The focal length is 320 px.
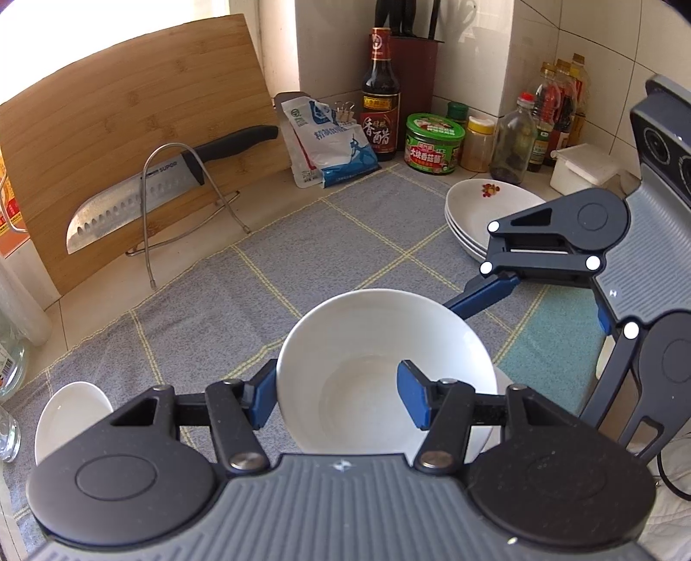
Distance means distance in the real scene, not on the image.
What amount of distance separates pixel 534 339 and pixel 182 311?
387mm

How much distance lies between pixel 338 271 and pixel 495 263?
8.66 inches

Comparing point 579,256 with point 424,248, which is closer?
point 579,256

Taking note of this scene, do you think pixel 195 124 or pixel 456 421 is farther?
pixel 195 124

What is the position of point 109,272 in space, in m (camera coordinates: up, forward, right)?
(0.023, 0.374, -0.334)

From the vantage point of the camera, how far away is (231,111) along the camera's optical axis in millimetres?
356

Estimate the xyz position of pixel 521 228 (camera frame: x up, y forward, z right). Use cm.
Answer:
(3.4, 15.9, 10.1)

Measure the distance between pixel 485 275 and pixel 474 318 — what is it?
16.7 centimetres

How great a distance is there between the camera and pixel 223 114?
1.147 feet

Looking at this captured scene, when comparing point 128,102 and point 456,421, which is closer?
point 456,421

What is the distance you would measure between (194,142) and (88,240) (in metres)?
0.175

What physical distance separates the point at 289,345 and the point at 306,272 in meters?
0.221

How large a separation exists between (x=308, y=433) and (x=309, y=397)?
0.066ft

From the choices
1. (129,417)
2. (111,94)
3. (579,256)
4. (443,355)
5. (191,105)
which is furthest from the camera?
(191,105)

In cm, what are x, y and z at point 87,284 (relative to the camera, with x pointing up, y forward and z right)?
(0.6, 36.0, -37.1)

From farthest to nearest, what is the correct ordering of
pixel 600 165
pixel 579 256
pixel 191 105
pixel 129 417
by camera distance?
pixel 600 165, pixel 191 105, pixel 579 256, pixel 129 417

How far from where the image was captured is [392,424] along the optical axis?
0.165m

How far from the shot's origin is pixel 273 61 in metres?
0.469

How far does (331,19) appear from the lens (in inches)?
16.29

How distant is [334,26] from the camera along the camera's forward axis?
1.404 ft

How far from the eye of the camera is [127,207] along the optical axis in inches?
11.87

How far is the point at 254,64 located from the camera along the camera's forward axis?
352mm

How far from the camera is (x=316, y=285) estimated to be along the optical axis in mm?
350
